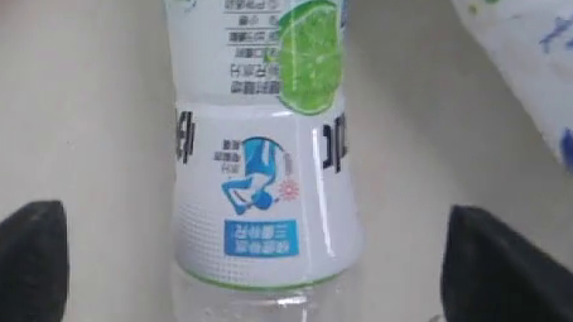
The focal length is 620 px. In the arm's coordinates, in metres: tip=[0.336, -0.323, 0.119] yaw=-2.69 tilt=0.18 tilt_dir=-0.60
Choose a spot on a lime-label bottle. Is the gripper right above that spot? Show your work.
Lime-label bottle: pixel (259, 125)
Going straight down, the gripper lands at: (282, 140)
Gap right in the picture ≈ -0.008 m
Gap up in the picture ≈ 0.005 m
Picture right, in the arm's axes = (cos(yaw), sin(yaw)) = (cos(-2.69), sin(-2.69)) = (-0.900, -0.436)
Picture up, in the arm's axes = (-sin(yaw), cos(yaw)) = (0.436, -0.900)
Move = gap right · picture right + gap up · picture up = -0.008 · (-0.900, -0.436) + 0.005 · (0.436, -0.900) = (0.009, -0.001) m
New position = tip + move = (0.336, -0.323) + (0.009, -0.001) = (0.345, -0.324) m
Distance to move = √(0.009² + (-0.001)²) = 0.009 m
Lined up (within 0.02 m)? 0.009 < 0.02, so yes
